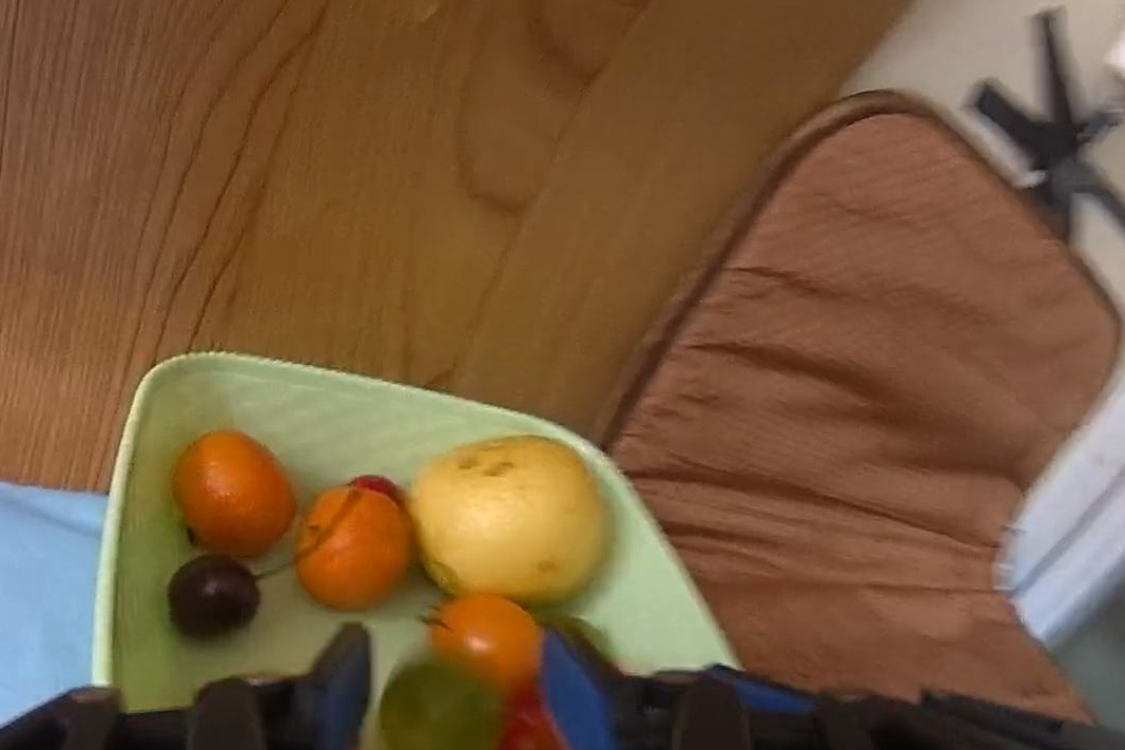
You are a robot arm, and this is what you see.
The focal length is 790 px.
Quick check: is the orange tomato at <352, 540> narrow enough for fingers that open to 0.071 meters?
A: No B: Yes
B
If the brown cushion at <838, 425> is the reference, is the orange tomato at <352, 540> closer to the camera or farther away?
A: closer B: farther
A
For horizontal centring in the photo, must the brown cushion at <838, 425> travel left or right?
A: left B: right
A
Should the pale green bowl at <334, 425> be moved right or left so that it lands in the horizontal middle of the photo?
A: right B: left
A
